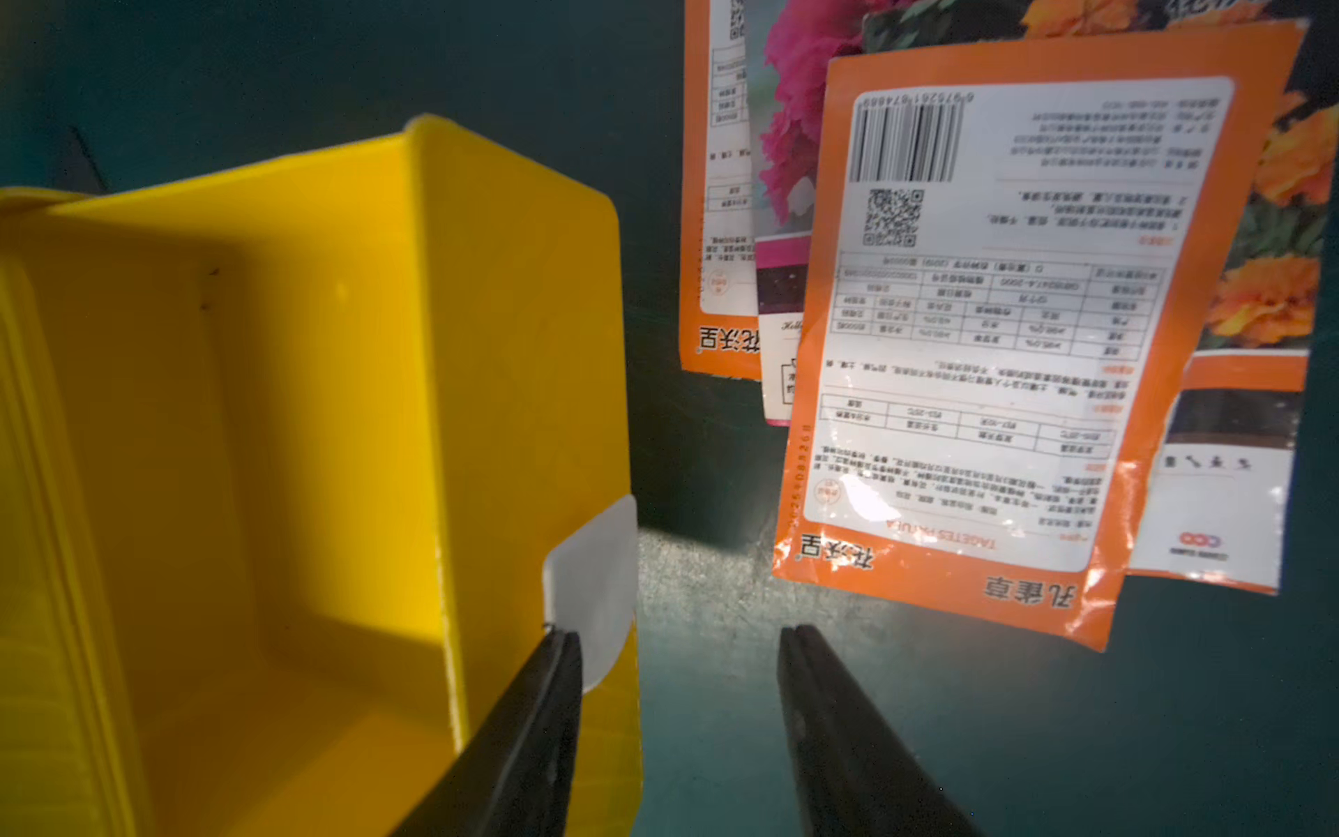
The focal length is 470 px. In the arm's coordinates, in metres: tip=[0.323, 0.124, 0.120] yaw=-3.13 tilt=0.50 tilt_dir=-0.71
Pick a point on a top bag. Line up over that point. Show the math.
Top bag: pixel (978, 326)
Where the gripper would land: (777, 504)
Offset right in the image ≈ 0.063 m
Offset up in the image ≈ 0.064 m
Image right, in the arm's axes = (cos(yaw), sin(yaw)) = (cos(-3.13), sin(-3.13)) = (-1.000, -0.012)
Image up, in the arm's axes = (-sin(yaw), cos(yaw)) = (0.012, -1.000)
Move = offset right × image right + offset up × image up = 0.063 × (-1.000, -0.012) + 0.064 × (0.012, -1.000) = (-0.062, -0.065) m
Goal = tip + move = (0.323, 0.124) + (-0.062, -0.065) = (0.261, 0.059) m
Length of the move = √((-0.062)² + (-0.065)²) = 0.090 m
Already lined up (within 0.02 m)? 0.090 ≥ 0.02, so no
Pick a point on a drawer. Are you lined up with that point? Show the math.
Drawer: pixel (290, 434)
Where the gripper would land: (777, 504)
Offset right in the image ≈ -0.187 m
Offset up in the image ≈ 0.022 m
Image right, in the arm's axes = (cos(yaw), sin(yaw)) = (cos(-3.13), sin(-3.13)) = (-1.000, -0.012)
Image up, in the arm's axes = (-sin(yaw), cos(yaw)) = (0.012, -1.000)
Move = offset right × image right + offset up × image up = -0.187 × (-1.000, -0.012) + 0.022 × (0.012, -1.000) = (0.187, -0.020) m
Goal = tip + move = (0.323, 0.124) + (0.187, -0.020) = (0.510, 0.104) m
Length of the move = √(0.187² + (-0.020)²) = 0.188 m
Lined up (within 0.02 m)? 0.188 ≥ 0.02, so no
